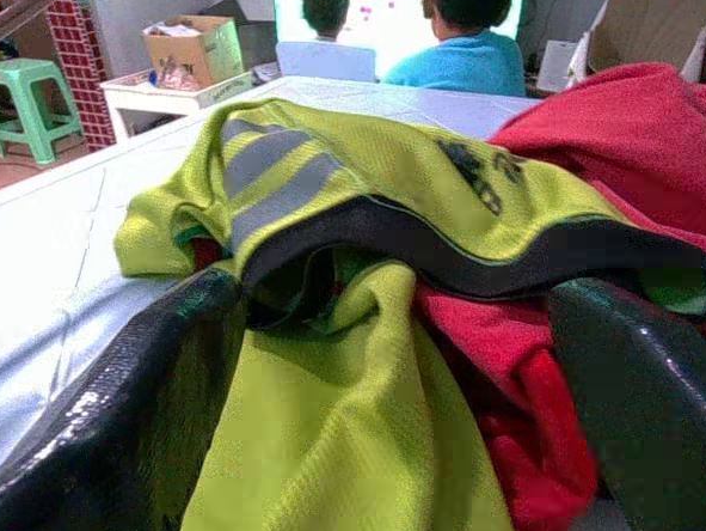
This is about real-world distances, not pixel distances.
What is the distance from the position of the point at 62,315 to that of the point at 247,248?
0.410 feet

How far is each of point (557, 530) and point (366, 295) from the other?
76 mm

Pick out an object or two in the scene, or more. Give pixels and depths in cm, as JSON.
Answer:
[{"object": "cloth", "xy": [369, 377], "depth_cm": 12.1}]

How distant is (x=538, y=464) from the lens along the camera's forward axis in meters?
0.120

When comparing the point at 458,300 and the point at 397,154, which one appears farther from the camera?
the point at 397,154

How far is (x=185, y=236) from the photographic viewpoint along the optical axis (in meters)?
0.209

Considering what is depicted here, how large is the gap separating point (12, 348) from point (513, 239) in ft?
0.690

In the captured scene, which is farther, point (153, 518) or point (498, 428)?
point (498, 428)

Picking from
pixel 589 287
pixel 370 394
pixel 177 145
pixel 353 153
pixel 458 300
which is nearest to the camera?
pixel 589 287

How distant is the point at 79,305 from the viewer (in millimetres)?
233

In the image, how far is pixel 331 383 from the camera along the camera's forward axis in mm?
143

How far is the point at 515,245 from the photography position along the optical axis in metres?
0.158

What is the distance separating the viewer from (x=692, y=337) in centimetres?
7.1

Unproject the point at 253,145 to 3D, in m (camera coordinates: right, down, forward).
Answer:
(-0.041, -0.050, 0.200)

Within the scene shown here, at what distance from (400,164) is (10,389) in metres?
0.176

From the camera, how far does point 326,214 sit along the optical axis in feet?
0.525

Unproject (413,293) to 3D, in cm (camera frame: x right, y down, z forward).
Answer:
(1.9, 0.9, 14.7)

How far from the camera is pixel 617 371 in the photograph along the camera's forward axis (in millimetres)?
79
